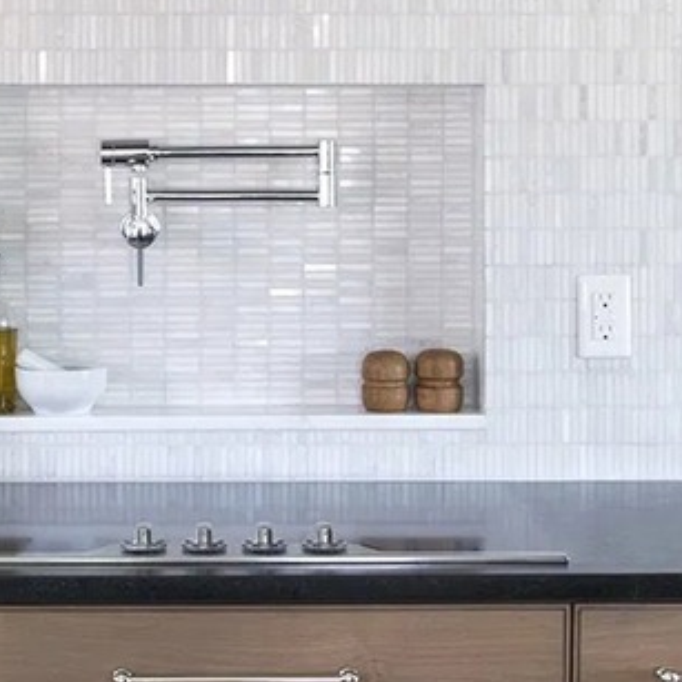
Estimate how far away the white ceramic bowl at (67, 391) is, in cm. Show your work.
Opposite edges: (18, 390), (106, 391)
Real span ≈ 12.9 cm
Span in pixels = √((106 - 18)² + (391 - 390)²) = 88 px
Focal length ≈ 2080 px
Depth = focal length · real span / span in pixels = 2080 · 12.9 / 88 = 304.9 cm
